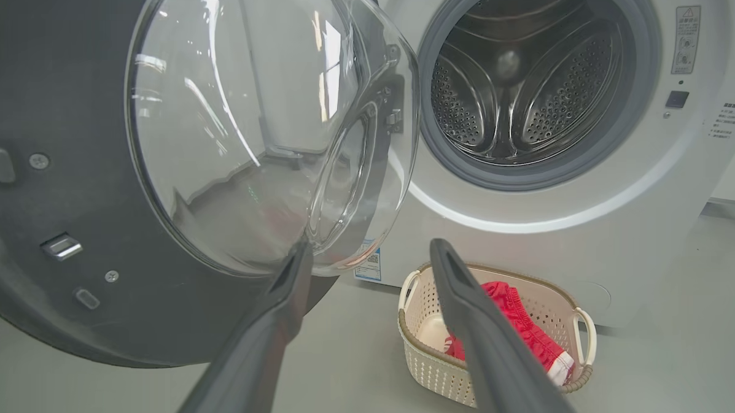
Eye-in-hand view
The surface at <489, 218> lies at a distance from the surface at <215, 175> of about 462mm.
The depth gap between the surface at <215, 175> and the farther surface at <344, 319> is 428mm.
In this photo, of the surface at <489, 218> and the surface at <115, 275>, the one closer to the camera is the surface at <115, 275>.
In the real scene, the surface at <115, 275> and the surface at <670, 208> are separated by 639mm, point to point.
